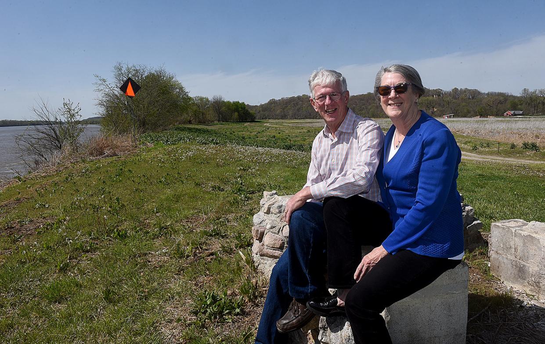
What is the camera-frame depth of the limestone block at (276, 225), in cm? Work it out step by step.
Edge pixels: (266, 221), (286, 224)
True size parallel to the image plane ≈ 23.0 cm
Size in pixels = √((286 − 266)² + (224 − 221)²) = 20 px
Focal length ≈ 350 px
Distance from the camera = focal length × true size / size in pixels = 350 × 23.0 / 20 = 402.5 cm
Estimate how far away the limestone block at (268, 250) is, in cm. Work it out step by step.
Edge pixels: (257, 247), (279, 257)
True size parallel to the image plane ≈ 27.9 cm
Size in pixels = √((279 − 257)² + (257 − 247)²) = 24 px
Distance from the camera = focal length × true size / size in pixels = 350 × 27.9 / 24 = 406.9 cm
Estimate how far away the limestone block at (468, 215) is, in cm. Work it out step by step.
Edge pixels: (463, 204), (465, 227)
True size parallel to the image plane ≈ 31.3 cm
Size in pixels = √((465 − 463)² + (227 − 204)²) = 23 px
Distance from the camera = focal length × true size / size in pixels = 350 × 31.3 / 23 = 476.3 cm
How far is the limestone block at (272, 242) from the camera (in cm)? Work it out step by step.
Edge pixels: (263, 237), (284, 245)
True size parallel to the image plane ≈ 25.6 cm
Size in pixels = √((284 − 263)² + (245 − 237)²) = 22 px
Distance from the camera = focal length × true size / size in pixels = 350 × 25.6 / 22 = 407.3 cm
